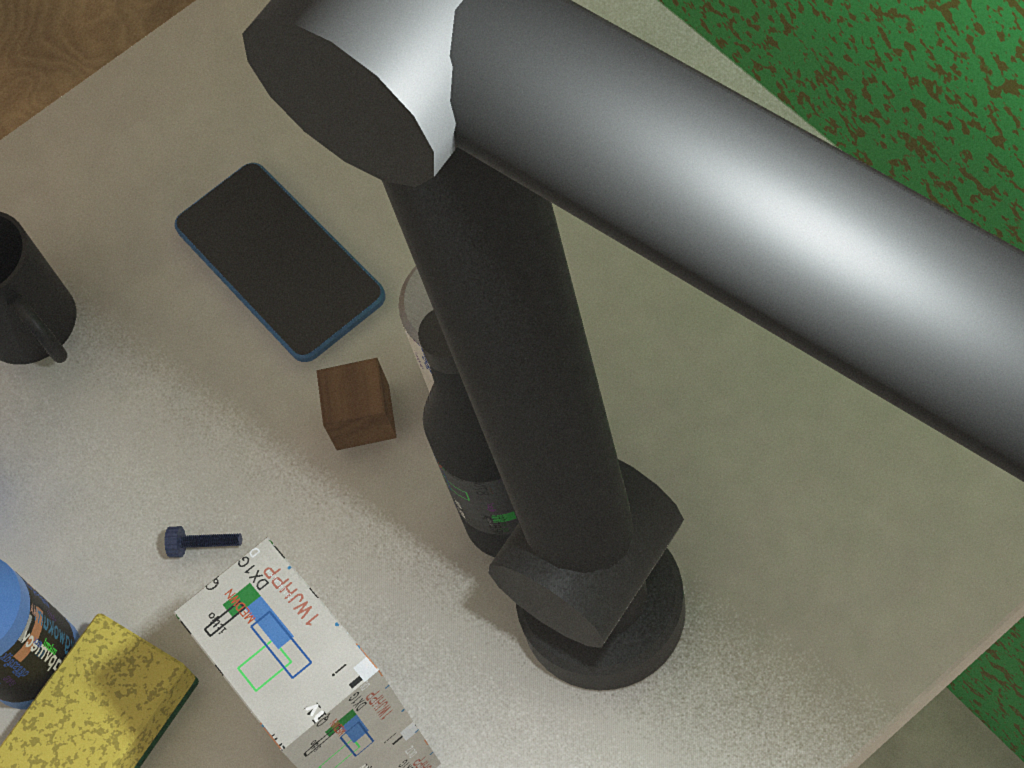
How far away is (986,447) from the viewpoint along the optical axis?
48.6 cm

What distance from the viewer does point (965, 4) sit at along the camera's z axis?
1008 millimetres

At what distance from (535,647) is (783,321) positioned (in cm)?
51.3

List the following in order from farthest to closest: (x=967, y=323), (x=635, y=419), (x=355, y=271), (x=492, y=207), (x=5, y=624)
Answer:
(x=355, y=271) > (x=635, y=419) > (x=5, y=624) > (x=492, y=207) > (x=967, y=323)

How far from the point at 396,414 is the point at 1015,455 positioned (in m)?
0.65

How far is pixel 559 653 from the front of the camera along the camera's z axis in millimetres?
973

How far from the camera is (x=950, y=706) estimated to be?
1891mm

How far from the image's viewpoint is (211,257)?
45.76 inches

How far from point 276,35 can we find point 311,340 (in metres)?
0.61

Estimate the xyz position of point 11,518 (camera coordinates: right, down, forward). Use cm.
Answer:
(-31.9, 8.6, 110.1)

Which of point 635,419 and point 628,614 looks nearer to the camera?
point 628,614

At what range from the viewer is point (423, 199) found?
0.59 m

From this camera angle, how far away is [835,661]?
985 mm

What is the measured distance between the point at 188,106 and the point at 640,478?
1.675ft

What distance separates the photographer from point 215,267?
1.16 m

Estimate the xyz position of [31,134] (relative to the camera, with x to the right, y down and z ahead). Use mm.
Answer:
(-346, -180, 1243)
